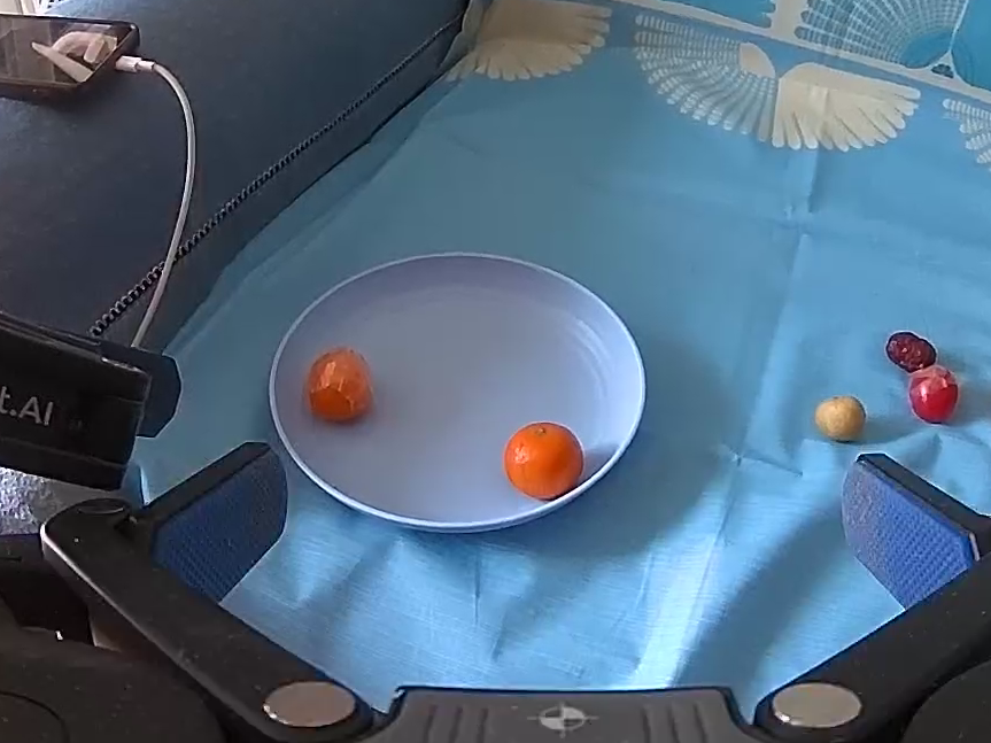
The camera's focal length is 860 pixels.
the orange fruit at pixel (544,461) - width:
0.039 m
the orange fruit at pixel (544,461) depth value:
0.406 m
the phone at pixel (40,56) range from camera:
0.425 m
